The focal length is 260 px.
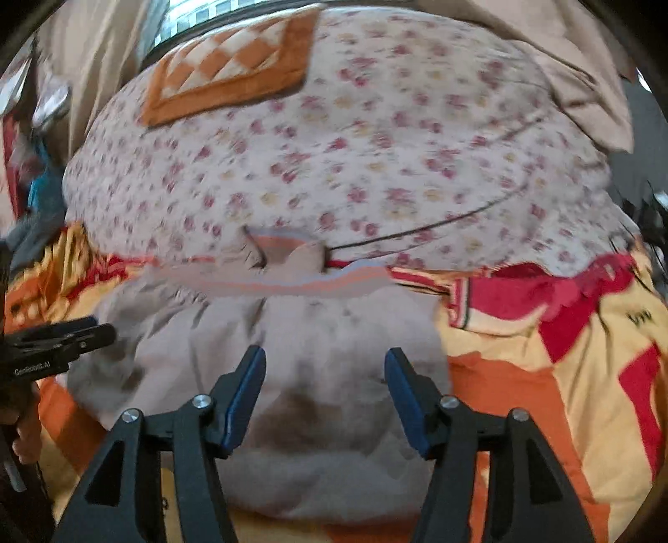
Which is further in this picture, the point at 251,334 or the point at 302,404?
the point at 251,334

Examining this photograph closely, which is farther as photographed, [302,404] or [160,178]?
[160,178]

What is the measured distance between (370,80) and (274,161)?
22.6 centimetres

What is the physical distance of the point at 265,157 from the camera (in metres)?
0.404

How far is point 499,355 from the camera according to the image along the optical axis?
0.226m

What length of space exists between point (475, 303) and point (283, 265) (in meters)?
0.255

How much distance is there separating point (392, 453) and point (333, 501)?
1.89 inches

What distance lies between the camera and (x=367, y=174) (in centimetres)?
37.2

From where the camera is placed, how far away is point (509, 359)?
222 millimetres

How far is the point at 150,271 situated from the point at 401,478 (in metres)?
0.398

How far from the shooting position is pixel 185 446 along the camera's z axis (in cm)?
5.4

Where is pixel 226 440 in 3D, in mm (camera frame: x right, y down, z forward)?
(-29, 47, 63)

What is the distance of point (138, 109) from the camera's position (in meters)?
0.394

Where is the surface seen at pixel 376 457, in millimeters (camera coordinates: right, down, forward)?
(34, 107, 130)

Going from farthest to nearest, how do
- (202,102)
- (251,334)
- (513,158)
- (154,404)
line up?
(202,102) → (513,158) → (251,334) → (154,404)

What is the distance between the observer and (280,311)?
24.5 cm

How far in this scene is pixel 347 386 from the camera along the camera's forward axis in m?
0.163
